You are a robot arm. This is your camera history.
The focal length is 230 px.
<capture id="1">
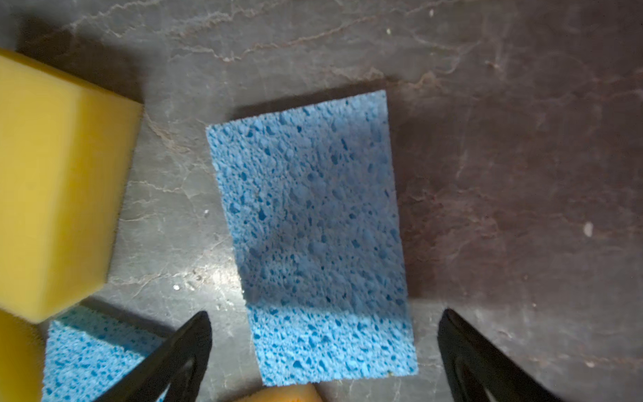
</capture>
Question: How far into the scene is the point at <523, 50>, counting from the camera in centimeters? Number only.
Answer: 9.6

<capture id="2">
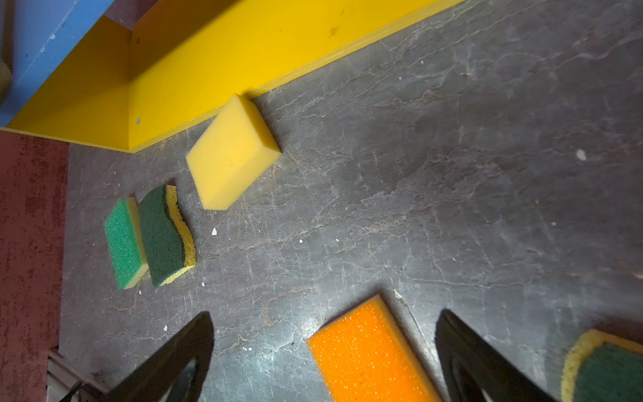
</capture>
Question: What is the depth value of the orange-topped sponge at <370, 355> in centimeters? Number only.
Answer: 17.1

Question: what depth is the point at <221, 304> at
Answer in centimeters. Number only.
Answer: 27.3

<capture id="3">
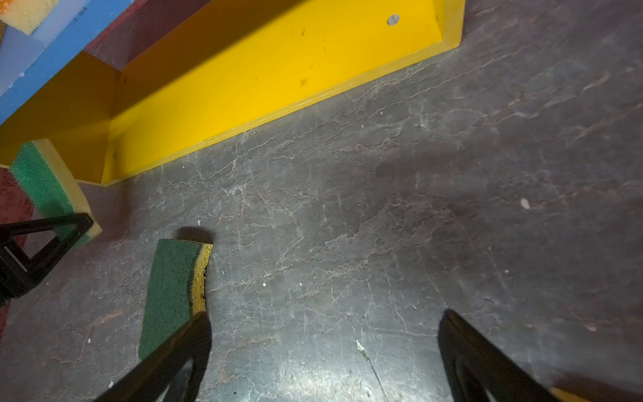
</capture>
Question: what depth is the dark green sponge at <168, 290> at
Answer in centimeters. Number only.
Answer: 23.6

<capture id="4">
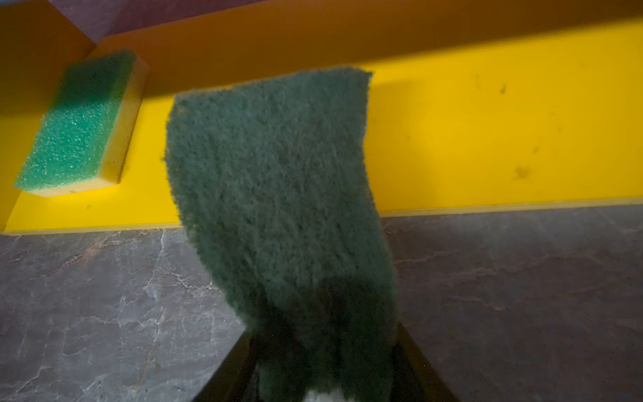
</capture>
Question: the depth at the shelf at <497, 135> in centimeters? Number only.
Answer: 13.5

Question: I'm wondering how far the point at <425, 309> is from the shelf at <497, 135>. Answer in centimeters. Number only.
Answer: 10.1

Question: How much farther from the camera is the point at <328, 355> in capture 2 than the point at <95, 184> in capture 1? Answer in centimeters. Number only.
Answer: 8.3

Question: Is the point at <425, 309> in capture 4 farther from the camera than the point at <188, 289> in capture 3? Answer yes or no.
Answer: No.

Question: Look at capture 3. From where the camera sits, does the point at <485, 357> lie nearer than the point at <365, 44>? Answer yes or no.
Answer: Yes.

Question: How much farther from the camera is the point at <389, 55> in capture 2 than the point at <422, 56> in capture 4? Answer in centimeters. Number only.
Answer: 3.1

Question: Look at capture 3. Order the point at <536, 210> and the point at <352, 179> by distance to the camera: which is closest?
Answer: point at <536, 210>

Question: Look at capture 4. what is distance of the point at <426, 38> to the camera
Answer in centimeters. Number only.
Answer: 16.4

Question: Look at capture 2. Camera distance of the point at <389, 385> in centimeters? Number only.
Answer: 16.4

